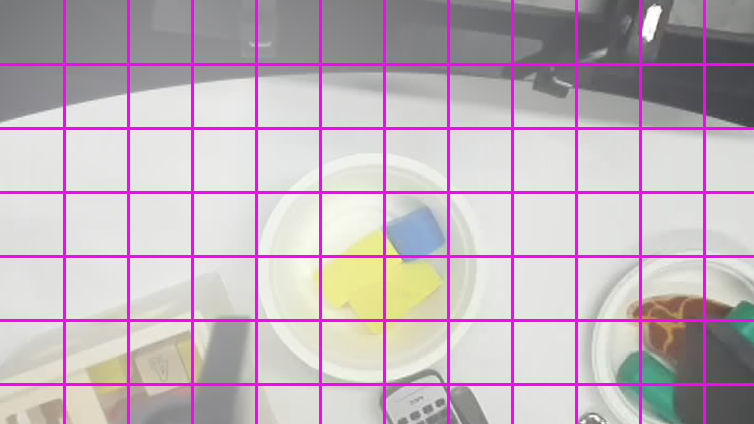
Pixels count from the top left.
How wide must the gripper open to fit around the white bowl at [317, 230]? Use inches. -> 5.9 inches
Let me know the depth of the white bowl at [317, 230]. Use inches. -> 22.8 inches
